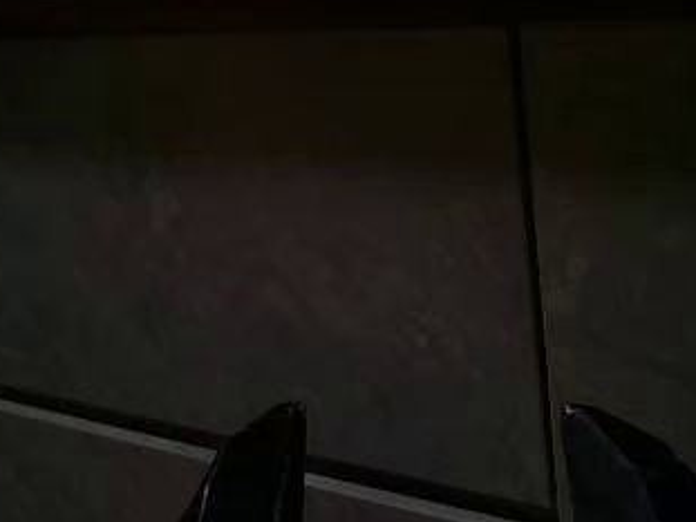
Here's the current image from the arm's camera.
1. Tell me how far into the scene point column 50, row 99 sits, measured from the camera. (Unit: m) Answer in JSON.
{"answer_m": 0.298}
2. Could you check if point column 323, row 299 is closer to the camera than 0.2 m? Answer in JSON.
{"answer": false}
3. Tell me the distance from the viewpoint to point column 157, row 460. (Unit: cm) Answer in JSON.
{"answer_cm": 41.5}
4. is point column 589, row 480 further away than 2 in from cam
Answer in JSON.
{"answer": true}
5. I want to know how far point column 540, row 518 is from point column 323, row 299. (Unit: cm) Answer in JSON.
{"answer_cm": 11.3}
